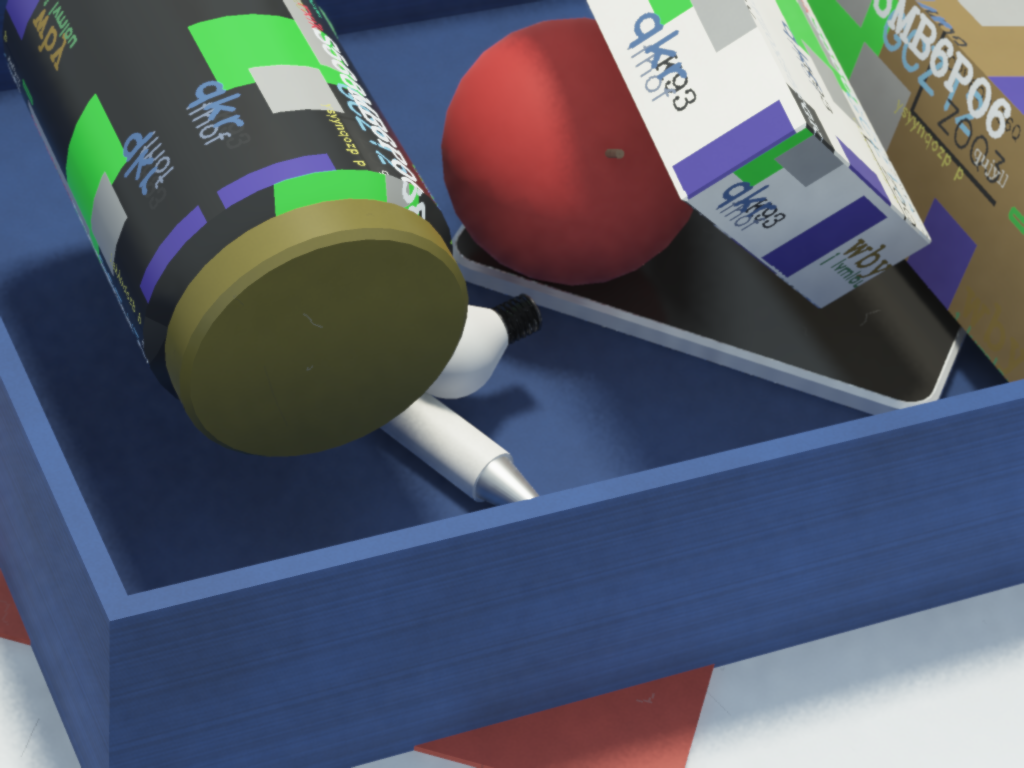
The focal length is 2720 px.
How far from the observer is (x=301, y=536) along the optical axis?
0.733 m

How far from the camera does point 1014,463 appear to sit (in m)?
0.712

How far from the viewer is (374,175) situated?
2.191 ft

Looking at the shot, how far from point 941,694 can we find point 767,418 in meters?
0.108

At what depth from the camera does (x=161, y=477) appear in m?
0.744

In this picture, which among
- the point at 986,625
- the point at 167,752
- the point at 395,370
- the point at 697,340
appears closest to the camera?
the point at 167,752

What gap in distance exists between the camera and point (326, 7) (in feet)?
2.951

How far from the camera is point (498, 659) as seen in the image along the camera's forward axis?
674mm

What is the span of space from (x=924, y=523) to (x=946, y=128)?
145 millimetres

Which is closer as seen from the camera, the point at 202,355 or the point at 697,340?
the point at 202,355

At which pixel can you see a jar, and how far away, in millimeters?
[245, 211], 656 millimeters

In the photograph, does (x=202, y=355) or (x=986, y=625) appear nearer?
(x=202, y=355)

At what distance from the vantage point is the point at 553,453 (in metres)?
0.767

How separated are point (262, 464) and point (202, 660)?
0.429ft

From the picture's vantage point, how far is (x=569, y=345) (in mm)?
803

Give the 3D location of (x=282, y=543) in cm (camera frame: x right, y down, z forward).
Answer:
(-6.2, 4.3, 73.0)

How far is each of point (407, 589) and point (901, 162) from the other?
0.846ft

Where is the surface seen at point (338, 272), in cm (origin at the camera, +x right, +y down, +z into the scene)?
(-4.2, -2.7, 65.8)
